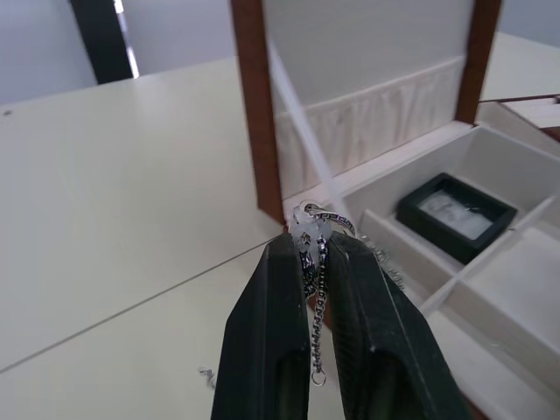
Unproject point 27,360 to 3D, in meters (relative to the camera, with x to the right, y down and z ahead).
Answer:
(-0.162, 0.098, 0.220)

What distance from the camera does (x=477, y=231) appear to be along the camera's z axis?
0.280 m

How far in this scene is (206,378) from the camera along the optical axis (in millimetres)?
210

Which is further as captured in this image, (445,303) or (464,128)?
(464,128)

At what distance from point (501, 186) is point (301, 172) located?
19.5 centimetres

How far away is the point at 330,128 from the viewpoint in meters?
0.251

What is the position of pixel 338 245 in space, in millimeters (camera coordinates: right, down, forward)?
(15, 9, 86)

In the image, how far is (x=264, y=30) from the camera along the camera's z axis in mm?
157

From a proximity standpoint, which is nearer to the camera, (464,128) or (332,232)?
(332,232)

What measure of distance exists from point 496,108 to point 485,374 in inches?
13.03

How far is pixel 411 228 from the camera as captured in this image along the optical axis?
0.288 meters

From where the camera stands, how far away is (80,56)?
70.7cm

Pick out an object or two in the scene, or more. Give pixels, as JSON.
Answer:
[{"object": "chain", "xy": [319, 304]}]

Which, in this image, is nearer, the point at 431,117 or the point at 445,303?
the point at 445,303

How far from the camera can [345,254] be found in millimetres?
81

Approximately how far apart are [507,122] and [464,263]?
231 mm

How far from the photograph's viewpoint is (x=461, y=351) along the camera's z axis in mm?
209
